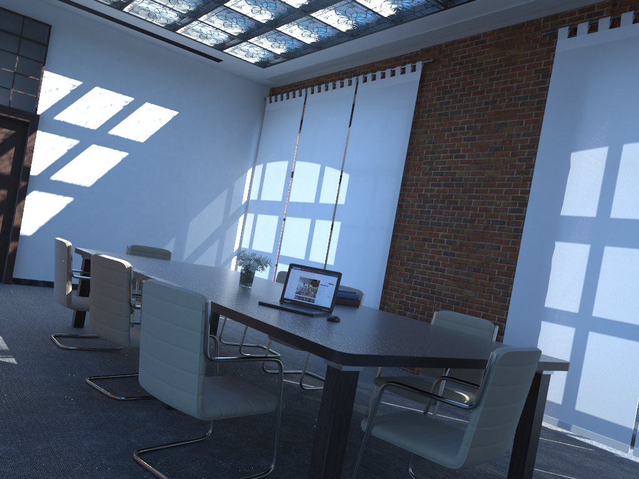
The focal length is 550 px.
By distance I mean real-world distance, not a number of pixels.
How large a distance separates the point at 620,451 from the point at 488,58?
4.21m

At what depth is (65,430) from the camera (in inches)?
118

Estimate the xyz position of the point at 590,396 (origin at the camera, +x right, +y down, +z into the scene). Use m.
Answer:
(2.33, 1.16, 4.75)

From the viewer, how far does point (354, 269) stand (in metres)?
7.41

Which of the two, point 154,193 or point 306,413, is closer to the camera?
point 306,413

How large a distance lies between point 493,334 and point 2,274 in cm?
698

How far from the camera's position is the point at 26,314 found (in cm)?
596

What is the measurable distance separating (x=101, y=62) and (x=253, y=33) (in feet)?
8.04

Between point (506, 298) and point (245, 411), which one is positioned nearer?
point (245, 411)

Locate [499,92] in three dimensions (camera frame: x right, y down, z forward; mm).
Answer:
(1959, -1839, 6017)

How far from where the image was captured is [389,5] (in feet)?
19.9

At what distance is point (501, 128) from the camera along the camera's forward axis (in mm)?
5935

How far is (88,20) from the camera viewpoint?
320 inches

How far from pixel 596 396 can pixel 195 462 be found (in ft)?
11.6

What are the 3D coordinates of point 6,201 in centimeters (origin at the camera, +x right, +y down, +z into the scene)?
(-442, -85, 781)

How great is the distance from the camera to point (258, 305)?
338 centimetres

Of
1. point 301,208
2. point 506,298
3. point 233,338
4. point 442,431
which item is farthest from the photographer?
point 301,208

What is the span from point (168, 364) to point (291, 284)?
126 centimetres

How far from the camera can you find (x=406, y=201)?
691cm

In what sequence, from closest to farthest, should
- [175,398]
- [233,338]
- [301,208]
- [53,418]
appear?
1. [175,398]
2. [53,418]
3. [233,338]
4. [301,208]

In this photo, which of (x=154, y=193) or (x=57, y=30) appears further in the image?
(x=154, y=193)

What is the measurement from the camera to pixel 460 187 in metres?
6.26

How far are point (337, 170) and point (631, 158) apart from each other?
4.06 meters
